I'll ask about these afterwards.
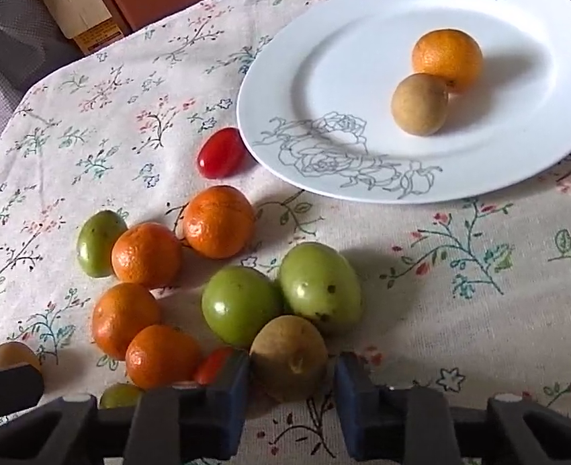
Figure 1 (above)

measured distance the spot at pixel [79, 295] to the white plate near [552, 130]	24.4 centimeters.
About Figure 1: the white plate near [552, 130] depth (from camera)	19.1 centimeters.
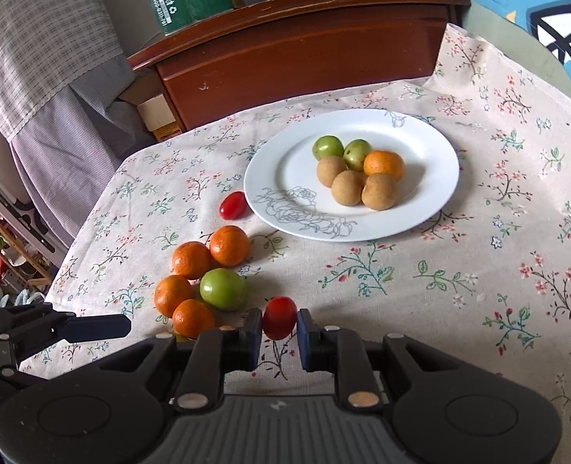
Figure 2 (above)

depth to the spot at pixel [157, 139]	60.1 centimeters.
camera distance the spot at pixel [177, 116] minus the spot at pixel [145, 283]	19.0 centimeters.
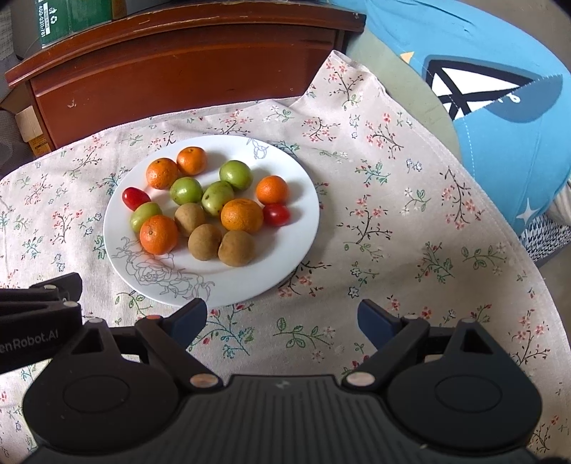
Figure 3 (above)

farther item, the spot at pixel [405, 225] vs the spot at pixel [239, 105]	The spot at pixel [239, 105].
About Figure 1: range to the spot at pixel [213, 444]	9.4 centimeters.
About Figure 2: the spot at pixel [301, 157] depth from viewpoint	30.2 centimeters.
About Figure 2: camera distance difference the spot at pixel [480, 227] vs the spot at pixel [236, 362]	9.6 centimeters.
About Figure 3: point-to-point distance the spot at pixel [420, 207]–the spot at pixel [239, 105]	27.6 centimeters.
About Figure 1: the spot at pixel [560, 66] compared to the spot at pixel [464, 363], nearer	The spot at pixel [464, 363].
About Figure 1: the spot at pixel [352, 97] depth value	26.1 centimeters.
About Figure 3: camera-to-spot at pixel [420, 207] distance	24.5 centimeters.
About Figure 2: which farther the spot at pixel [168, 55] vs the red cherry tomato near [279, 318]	The spot at pixel [168, 55].
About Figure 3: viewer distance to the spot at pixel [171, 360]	6.3 centimeters.
